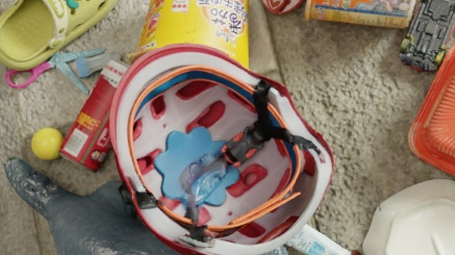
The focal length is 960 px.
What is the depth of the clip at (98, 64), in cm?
116.6
